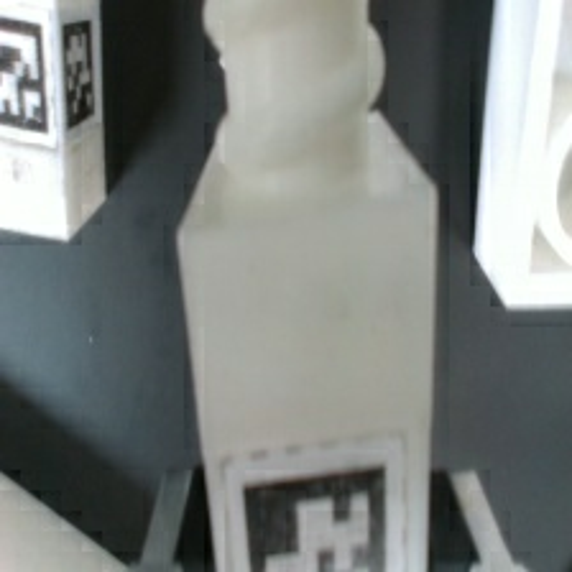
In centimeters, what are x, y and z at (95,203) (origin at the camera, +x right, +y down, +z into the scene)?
(-7.8, -1.8, 16.3)

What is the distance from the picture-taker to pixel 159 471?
201 millimetres

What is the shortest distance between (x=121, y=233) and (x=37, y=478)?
0.302 ft

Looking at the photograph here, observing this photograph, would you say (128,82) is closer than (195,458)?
Yes

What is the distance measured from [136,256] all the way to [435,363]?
0.446ft

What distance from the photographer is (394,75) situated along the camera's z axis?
0.158m

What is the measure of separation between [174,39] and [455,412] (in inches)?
6.03

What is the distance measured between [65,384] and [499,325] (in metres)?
0.200

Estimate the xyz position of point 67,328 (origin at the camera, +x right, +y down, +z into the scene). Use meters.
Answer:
(-0.102, 0.012, 0.186)

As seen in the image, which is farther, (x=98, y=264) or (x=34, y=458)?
(x=34, y=458)

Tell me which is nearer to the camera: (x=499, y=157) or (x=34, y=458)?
(x=499, y=157)

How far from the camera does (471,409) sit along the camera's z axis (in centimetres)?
18.8

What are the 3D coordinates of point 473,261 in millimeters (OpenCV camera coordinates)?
(78, -5, 173)

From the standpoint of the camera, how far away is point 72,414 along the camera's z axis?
7.70 inches

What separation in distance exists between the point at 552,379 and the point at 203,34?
174 millimetres

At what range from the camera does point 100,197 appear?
167mm

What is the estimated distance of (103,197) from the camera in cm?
16.8

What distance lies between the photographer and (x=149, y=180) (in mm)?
170

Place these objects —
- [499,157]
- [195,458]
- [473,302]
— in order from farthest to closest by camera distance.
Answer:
[195,458] > [473,302] > [499,157]

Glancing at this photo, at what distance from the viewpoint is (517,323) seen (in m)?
0.178

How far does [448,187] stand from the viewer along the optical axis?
0.545ft

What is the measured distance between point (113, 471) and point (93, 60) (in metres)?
0.112

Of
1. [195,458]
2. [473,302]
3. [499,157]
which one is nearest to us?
[499,157]
